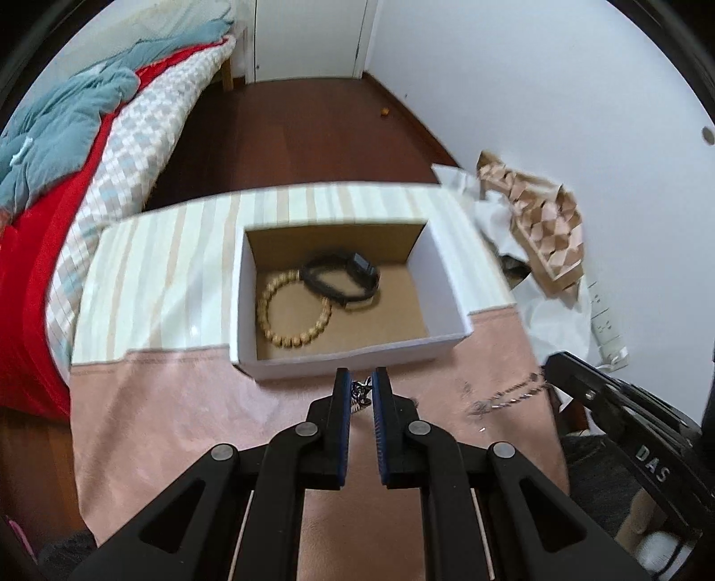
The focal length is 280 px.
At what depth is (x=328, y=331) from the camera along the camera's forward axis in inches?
10.29

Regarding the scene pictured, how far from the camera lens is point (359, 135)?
47.33 inches

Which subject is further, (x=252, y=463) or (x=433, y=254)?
(x=433, y=254)

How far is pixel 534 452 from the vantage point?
23.2cm

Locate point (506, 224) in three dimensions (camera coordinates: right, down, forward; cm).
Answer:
(45.2, -24.5, 73.8)

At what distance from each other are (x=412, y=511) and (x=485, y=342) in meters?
0.196

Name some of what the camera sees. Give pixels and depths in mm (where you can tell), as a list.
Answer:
- open white box [352, 359]: 197 mm
- black watch [357, 267]: 270 mm
- patterned paper bag [544, 223]: 633 mm
- wooden bead bracelet [291, 340]
- power strip [607, 326]
- thin silver chain [513, 397]

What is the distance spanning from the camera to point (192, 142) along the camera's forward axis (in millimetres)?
1037

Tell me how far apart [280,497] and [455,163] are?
1.351 m

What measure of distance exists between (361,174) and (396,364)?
3.258 feet

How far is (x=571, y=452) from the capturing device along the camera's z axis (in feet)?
0.827

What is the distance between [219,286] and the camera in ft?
0.860

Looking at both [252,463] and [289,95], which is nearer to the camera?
[252,463]

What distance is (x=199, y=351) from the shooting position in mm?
230

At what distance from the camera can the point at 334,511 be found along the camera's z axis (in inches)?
7.38

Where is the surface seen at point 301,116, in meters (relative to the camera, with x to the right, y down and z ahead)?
(-0.321, -1.031, 1.234)

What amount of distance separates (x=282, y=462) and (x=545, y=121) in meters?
1.014

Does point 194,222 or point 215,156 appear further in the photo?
point 215,156
